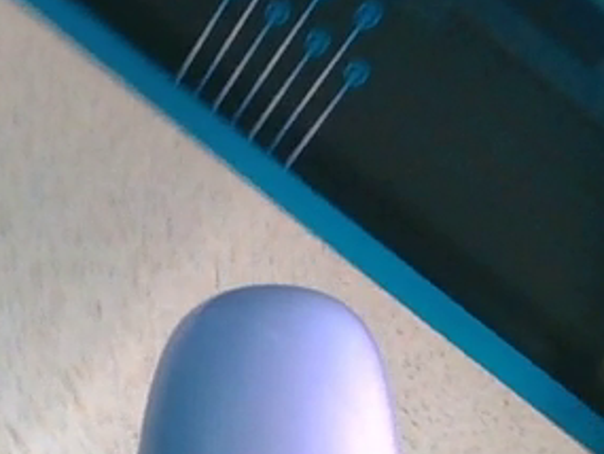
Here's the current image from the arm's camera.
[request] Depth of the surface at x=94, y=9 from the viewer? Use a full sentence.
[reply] The distance from the camera to the surface at x=94, y=9 is 0.651 metres.
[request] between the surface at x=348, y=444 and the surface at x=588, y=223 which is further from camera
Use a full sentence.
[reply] As for the surface at x=348, y=444 and the surface at x=588, y=223, the farther away is the surface at x=588, y=223.
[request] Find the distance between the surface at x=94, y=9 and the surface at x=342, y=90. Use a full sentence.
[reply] As the crow flies, the surface at x=94, y=9 to the surface at x=342, y=90 is 0.209 metres.
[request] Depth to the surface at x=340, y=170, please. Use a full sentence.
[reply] The distance from the camera to the surface at x=340, y=170 is 0.645 metres.
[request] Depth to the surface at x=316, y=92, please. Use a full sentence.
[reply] The surface at x=316, y=92 has a depth from the camera of 0.626 metres.
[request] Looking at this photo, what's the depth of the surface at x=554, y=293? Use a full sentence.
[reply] From the lens, the surface at x=554, y=293 is about 0.635 metres away.
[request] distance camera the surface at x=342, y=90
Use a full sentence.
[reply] The surface at x=342, y=90 has a depth from the camera of 0.620 metres.
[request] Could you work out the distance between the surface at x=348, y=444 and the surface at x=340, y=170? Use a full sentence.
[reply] From the surface at x=348, y=444 to the surface at x=340, y=170 it is 0.587 metres.
